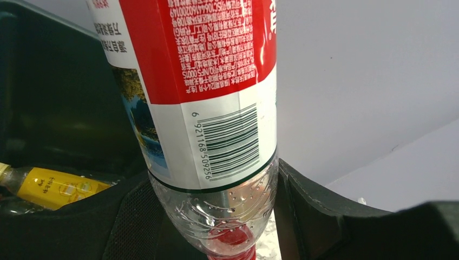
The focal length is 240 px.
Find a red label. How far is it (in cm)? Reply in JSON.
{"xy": [204, 40], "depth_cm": 6.2}
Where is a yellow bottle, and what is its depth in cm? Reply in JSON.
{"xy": [50, 188], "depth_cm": 36.2}
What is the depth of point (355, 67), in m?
0.497
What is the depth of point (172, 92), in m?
0.068
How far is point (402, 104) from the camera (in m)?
0.640
